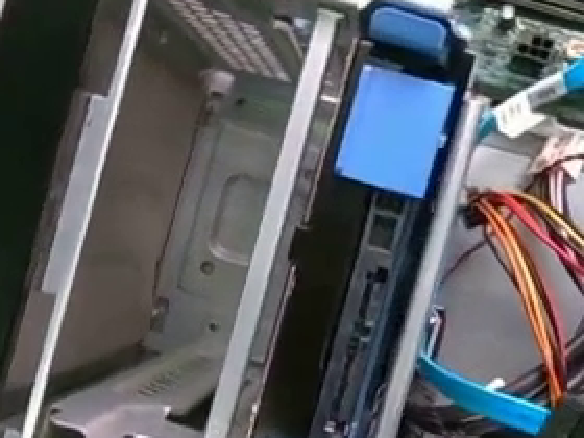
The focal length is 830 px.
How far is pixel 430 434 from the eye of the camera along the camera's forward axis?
288mm

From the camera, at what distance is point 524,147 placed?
1.090 ft

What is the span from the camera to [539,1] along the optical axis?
318 millimetres

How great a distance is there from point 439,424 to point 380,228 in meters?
0.106

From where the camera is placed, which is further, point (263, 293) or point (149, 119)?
point (149, 119)

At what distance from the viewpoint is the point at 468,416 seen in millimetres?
270

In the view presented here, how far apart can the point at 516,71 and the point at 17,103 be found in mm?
206

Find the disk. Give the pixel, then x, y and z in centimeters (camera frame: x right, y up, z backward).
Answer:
(359, 295), at (1.6, -1.8, -19.3)

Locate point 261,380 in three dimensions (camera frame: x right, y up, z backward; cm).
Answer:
(-0.7, -3.8, -19.5)

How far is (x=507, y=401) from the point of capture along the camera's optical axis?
0.744ft

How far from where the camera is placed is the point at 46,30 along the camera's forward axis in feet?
0.599

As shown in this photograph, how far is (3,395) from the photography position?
0.186 meters

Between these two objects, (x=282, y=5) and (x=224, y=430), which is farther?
(x=282, y=5)

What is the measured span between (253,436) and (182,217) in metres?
0.170

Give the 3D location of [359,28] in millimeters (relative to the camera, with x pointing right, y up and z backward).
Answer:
(16, 45, -196)

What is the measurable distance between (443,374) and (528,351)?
109 mm

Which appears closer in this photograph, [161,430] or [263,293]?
[263,293]

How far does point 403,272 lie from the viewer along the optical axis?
7.69 inches
